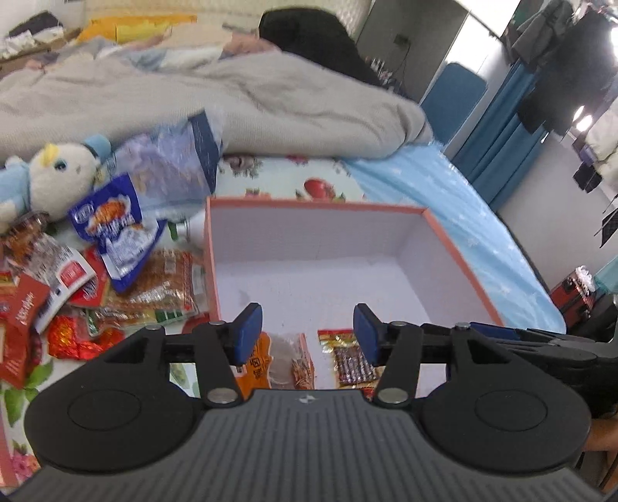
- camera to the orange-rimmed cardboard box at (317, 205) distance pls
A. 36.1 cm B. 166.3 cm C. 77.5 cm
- A
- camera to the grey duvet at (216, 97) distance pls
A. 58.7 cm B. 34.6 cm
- A
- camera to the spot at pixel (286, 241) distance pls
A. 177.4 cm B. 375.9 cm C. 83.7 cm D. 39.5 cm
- D
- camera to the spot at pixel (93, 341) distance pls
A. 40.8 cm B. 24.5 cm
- B
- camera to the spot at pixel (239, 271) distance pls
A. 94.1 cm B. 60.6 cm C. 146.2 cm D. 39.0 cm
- D
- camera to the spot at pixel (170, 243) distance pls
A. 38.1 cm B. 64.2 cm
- A
